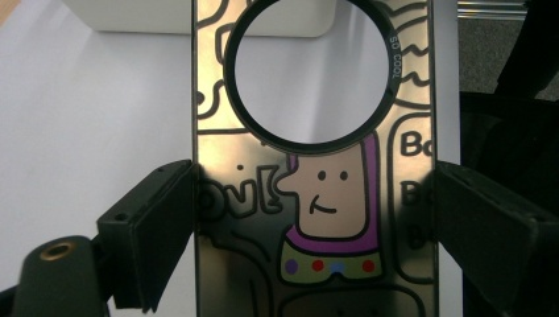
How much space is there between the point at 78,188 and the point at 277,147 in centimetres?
22.8

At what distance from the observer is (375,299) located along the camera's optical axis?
83mm

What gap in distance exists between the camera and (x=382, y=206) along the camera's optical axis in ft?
0.272

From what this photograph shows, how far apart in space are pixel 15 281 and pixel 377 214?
0.271m

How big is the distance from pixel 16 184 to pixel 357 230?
0.988 ft

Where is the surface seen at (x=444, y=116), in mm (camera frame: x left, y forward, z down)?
(-124, 214, -31)

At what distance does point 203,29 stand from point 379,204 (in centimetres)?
7.5

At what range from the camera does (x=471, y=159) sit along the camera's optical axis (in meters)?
0.305

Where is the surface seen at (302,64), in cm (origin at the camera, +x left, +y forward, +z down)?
(-2.0, 25.3, -8.4)

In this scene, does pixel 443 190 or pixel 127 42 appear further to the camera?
pixel 127 42

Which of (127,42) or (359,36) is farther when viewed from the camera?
(127,42)

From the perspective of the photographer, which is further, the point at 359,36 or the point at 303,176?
the point at 359,36

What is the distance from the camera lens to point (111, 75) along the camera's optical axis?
282mm

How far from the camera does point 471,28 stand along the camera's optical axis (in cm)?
109.7

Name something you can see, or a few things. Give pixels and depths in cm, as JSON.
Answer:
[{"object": "phone case", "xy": [317, 198], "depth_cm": 8.4}]

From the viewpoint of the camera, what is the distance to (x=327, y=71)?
24.6 centimetres

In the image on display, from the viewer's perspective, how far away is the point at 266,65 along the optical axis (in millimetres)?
258

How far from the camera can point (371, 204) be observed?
8.3cm
